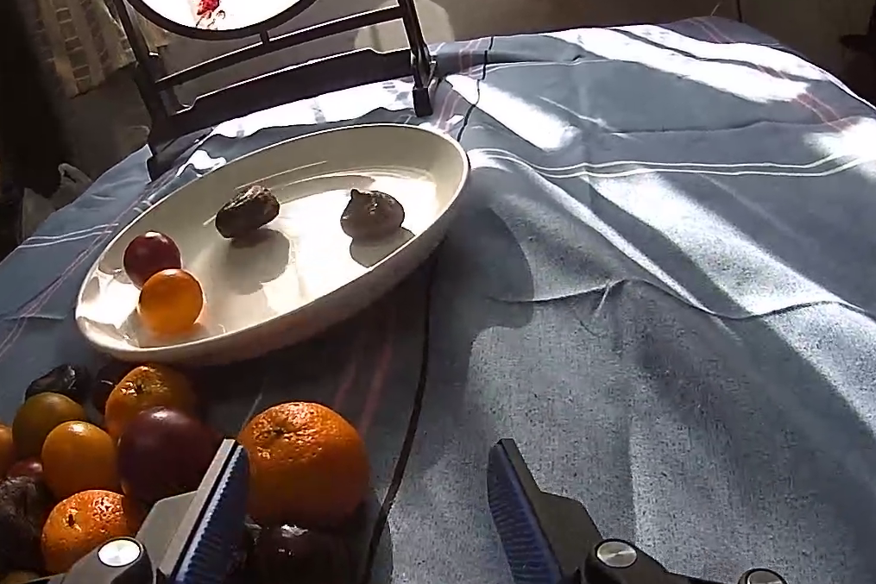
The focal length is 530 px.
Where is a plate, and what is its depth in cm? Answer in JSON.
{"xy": [279, 287], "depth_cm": 29.4}
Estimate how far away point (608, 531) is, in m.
0.13
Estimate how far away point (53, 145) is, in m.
1.49
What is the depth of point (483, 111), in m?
0.46
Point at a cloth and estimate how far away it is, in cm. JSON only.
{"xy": [739, 318], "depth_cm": 18.3}
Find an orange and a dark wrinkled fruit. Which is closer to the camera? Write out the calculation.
Orange: at (307, 462), depth ≈ 15.3 cm
Dark wrinkled fruit: at (255, 205), depth ≈ 33.4 cm
Comparison: 15.3 < 33.4
Closer to the camera: orange
